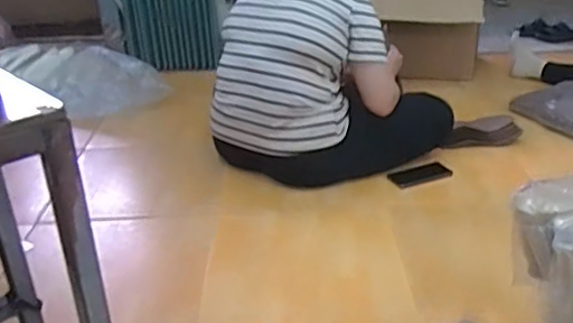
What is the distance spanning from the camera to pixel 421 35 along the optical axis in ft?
7.019

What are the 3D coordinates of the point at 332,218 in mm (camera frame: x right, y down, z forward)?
(112, 132, 1438)

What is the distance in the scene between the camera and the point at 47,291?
1157 millimetres

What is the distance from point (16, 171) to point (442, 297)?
36.10 inches

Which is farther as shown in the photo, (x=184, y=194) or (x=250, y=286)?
(x=184, y=194)

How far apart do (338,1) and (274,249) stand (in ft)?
1.953

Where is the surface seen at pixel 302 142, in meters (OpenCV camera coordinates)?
(0.045, -0.044, 1.518)

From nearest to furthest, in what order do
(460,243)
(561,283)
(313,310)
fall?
(561,283)
(313,310)
(460,243)

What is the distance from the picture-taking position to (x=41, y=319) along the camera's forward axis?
105.5 centimetres

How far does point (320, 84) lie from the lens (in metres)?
1.475

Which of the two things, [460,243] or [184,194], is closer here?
[460,243]

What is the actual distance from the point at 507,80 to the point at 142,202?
138.4cm

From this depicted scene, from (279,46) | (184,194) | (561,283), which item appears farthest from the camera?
(184,194)

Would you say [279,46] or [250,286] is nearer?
[250,286]

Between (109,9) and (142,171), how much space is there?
92.3 centimetres

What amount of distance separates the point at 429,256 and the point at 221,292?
425 millimetres

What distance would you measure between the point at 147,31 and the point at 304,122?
117.1 centimetres

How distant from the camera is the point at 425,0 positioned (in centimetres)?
209.0

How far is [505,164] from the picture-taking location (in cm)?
156.2

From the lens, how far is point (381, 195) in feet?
4.981

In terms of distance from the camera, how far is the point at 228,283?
1.225m

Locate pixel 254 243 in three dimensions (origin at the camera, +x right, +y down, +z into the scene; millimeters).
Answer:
(-63, 178, 1358)

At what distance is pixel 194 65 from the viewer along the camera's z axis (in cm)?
249.7
